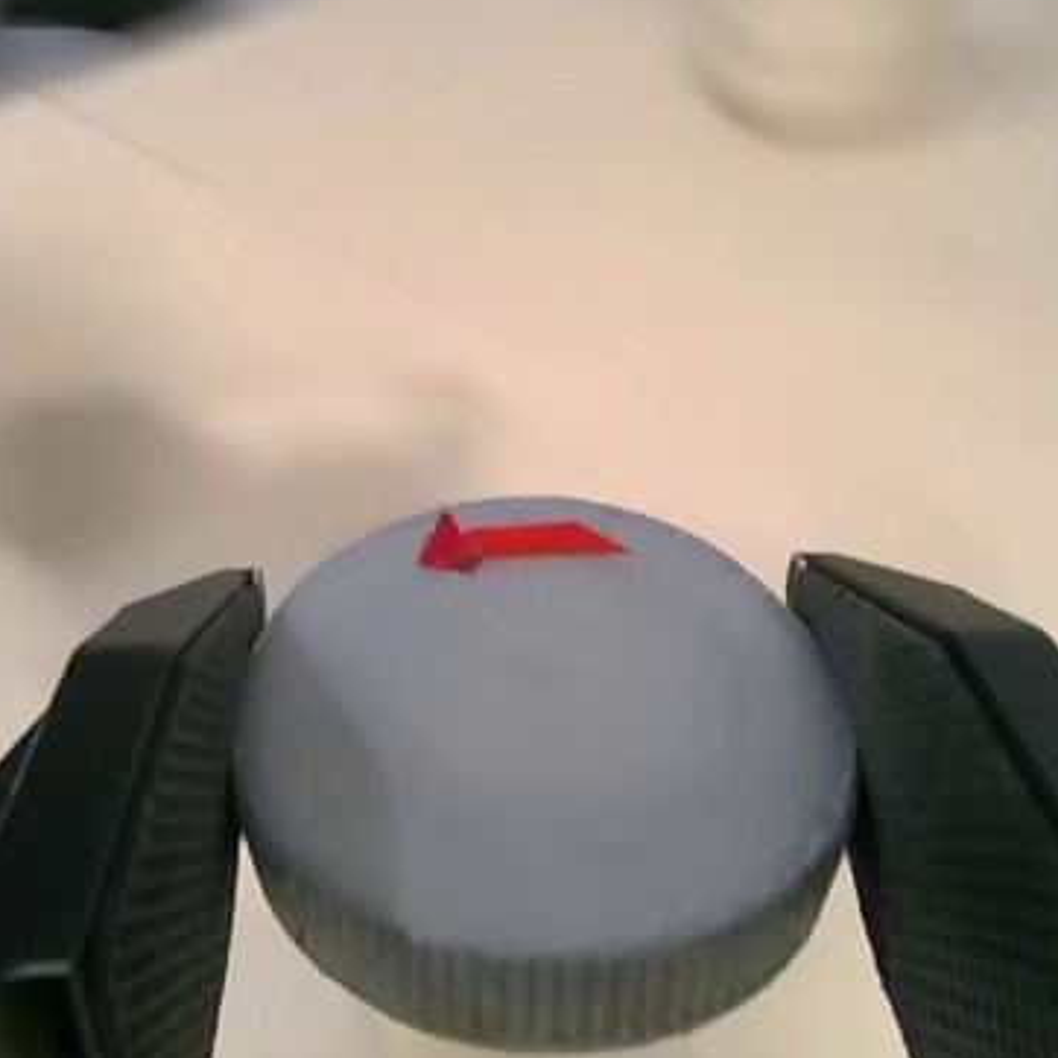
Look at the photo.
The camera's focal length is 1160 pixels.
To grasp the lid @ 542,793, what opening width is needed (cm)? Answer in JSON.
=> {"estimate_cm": 4.4}
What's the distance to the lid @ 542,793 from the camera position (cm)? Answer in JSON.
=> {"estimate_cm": 7.8}
